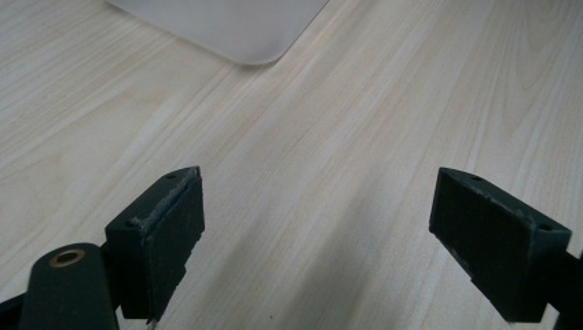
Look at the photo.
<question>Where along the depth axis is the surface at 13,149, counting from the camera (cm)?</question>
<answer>The camera is 14.0 cm from the surface at 13,149.</answer>
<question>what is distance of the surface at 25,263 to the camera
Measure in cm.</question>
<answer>The depth is 11.8 cm.</answer>
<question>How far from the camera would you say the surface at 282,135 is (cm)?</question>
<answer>The depth is 15.5 cm.</answer>
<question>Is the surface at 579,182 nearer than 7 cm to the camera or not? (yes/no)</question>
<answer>No</answer>
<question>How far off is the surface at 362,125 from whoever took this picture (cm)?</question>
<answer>About 16.1 cm from the camera.</answer>
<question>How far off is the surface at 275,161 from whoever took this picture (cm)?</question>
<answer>14.7 cm, roughly.</answer>
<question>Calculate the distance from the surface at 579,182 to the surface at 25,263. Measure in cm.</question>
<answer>That's roughly 26.0 cm.</answer>
